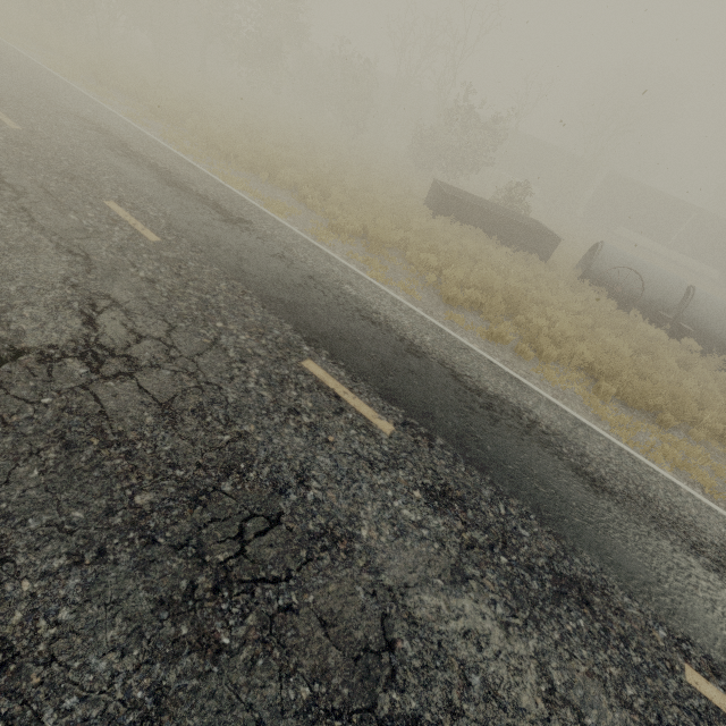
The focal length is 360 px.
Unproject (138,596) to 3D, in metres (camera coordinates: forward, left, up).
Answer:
(2.49, 1.54, -1.60)

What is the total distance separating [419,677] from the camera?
264cm

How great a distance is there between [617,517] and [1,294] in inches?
311

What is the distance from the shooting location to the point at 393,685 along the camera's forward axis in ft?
8.39

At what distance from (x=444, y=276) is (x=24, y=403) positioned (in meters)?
9.35

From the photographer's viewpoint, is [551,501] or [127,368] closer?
[127,368]

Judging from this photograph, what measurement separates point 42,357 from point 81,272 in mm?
1682

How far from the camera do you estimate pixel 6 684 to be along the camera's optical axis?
6.66 ft

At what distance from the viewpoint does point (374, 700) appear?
2467 mm

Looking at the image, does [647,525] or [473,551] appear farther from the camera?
[647,525]

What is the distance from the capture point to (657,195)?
113ft

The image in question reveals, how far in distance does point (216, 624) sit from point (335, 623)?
0.85 m

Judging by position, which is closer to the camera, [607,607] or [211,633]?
[211,633]

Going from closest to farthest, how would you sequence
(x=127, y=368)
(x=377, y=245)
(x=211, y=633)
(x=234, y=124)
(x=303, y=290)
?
(x=211, y=633), (x=127, y=368), (x=303, y=290), (x=377, y=245), (x=234, y=124)

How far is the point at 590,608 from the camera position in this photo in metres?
3.52

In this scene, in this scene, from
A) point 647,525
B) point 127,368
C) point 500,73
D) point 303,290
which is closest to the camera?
point 127,368

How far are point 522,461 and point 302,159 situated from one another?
14.6m

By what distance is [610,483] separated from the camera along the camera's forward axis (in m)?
5.25

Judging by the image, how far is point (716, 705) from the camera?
3207 millimetres

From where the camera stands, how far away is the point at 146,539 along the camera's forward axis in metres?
2.75

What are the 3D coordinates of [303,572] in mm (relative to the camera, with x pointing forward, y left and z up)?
(2924, 480, -1686)
